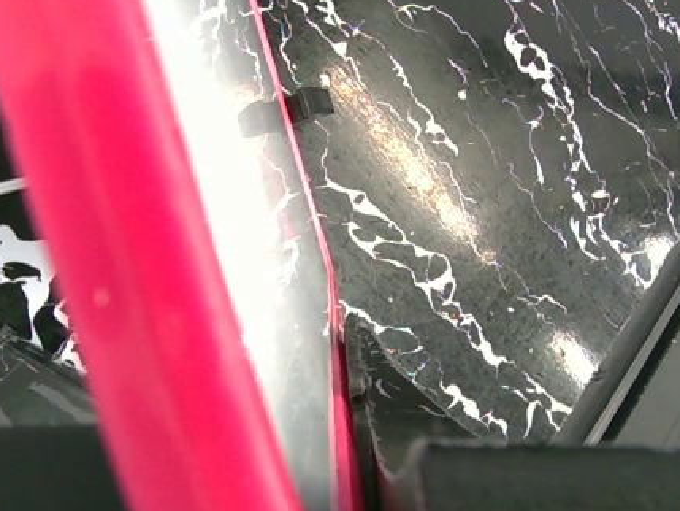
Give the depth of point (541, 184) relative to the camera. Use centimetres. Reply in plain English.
39.6 centimeters from the camera.
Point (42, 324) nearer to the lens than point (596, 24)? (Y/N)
Y.
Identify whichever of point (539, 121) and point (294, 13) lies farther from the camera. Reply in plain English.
My answer is point (539, 121).
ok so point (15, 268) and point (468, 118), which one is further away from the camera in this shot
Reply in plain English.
That's point (468, 118).
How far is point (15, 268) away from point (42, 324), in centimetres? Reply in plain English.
roughly 2.6 centimeters
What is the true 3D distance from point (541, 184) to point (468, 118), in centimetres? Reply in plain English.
I get 6.8 centimeters.
